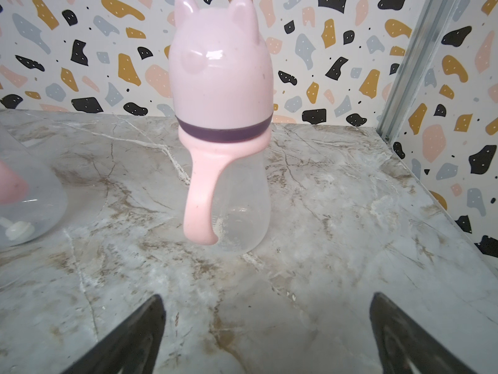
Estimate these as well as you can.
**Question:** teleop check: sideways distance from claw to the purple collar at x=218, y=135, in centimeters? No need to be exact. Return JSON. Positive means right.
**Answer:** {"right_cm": -3}

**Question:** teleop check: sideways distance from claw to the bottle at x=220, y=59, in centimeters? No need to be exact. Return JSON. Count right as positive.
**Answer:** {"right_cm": -3}

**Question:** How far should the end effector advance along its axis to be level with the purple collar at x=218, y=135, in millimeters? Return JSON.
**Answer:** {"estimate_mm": 65}

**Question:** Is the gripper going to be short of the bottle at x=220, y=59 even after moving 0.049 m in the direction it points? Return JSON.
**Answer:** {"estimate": true}

